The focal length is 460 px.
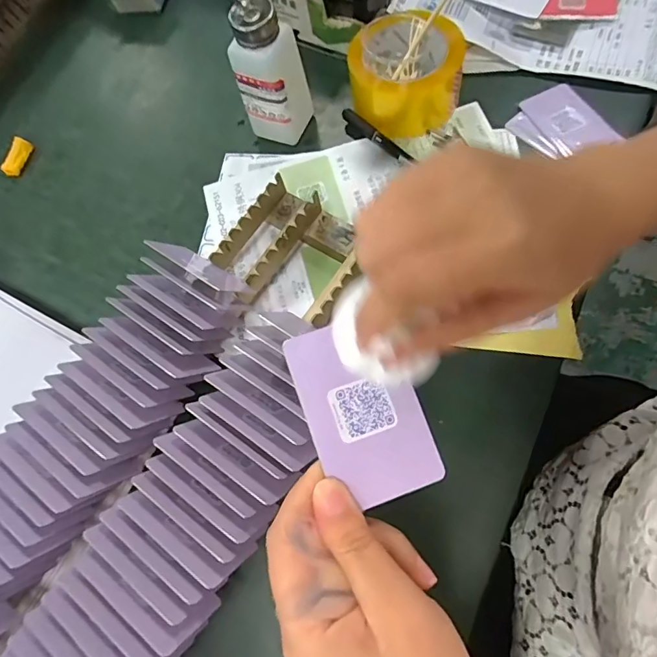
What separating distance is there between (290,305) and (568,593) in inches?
12.72

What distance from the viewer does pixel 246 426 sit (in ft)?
1.019

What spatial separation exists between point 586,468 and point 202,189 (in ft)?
1.484

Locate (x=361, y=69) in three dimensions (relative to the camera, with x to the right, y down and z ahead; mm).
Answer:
(31, -241, 428)

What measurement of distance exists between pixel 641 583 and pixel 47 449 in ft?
1.199

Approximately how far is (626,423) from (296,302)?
0.318 meters

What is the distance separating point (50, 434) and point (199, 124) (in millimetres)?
365

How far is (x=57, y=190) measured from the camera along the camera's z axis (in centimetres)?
50.3

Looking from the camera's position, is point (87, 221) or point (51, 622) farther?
point (87, 221)

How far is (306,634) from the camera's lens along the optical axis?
0.590 feet

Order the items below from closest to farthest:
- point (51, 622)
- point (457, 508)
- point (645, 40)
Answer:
1. point (51, 622)
2. point (457, 508)
3. point (645, 40)

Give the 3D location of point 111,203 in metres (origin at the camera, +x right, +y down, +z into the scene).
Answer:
(-0.230, -0.132, 0.486)

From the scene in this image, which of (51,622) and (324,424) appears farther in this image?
(51,622)

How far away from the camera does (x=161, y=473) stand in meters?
0.303

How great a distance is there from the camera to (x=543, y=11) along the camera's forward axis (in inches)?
18.92

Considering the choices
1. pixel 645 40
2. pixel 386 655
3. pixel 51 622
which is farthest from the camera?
pixel 645 40

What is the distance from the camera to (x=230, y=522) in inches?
11.38

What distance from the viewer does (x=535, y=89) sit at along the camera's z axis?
0.466 metres

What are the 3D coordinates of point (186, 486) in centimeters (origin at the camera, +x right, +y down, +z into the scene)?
(-9.2, 10.2, 29.8)

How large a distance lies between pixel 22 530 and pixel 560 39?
0.635m

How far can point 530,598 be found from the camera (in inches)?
15.51

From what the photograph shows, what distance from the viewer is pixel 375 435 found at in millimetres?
218
